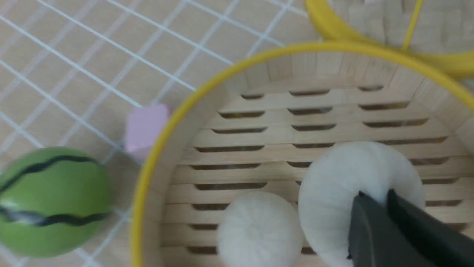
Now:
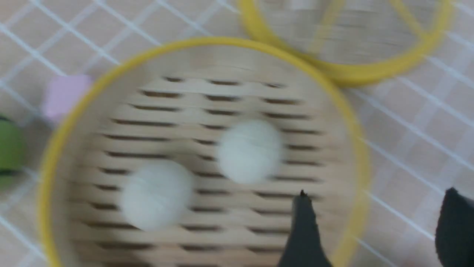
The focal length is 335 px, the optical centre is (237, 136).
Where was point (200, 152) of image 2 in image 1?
[296, 177]
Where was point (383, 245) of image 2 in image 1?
out of view
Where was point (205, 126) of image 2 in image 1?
[296, 145]
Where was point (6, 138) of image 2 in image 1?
[93, 181]
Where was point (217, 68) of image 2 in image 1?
[300, 77]
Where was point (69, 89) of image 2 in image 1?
[148, 121]
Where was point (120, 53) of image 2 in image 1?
[193, 76]
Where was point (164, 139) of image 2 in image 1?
[252, 164]
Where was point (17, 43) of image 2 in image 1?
[91, 80]
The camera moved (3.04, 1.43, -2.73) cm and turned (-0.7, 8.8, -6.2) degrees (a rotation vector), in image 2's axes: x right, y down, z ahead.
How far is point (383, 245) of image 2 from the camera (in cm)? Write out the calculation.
Match in image 1: out of view, so can't triangulate
Depth ~ 27.8 cm
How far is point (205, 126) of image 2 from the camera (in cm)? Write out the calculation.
Match in image 1: (296, 145)
Lens distortion: small
With the camera's turn undone = (296, 145) rotated by (0.7, -8.8, 6.2) degrees = (243, 144)
Disparity in x = 243 - 205 = 38 px
Pixels from centre = 243 - 237 = 6 px
Depth = (focal length * move right - pixels from centre * move ahead) / disparity = (335 * 3.04 - 6 * (-2.73)) / 38 = (1018.4 - (-16.38)) / 38 = 1034.78 / 38 = 27.2 cm
